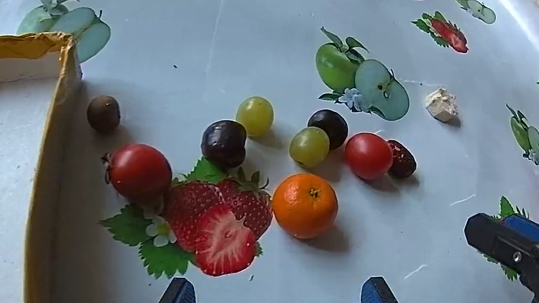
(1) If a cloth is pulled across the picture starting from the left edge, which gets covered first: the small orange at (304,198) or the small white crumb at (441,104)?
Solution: the small orange
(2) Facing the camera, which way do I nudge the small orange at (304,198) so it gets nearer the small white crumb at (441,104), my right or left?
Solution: left
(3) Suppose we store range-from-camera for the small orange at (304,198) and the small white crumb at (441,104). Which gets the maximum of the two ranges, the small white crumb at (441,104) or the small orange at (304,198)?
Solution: the small white crumb
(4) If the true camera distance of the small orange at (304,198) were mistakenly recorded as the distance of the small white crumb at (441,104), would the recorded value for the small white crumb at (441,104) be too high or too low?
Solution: too low
